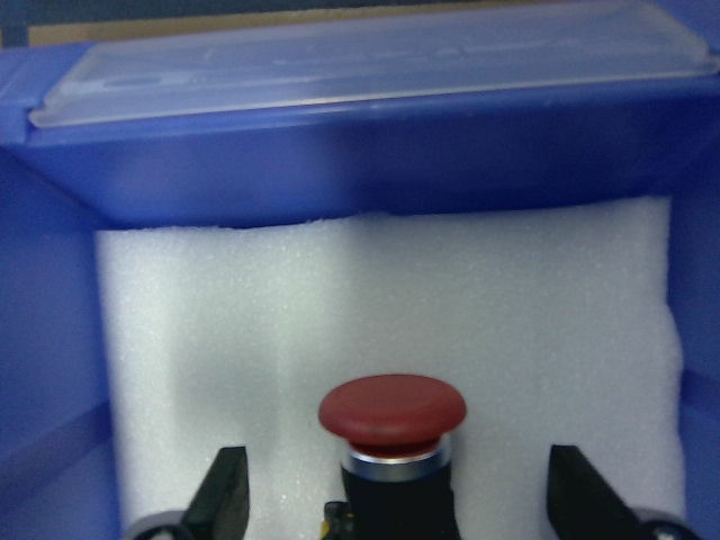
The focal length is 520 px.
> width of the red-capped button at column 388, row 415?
1.5 in
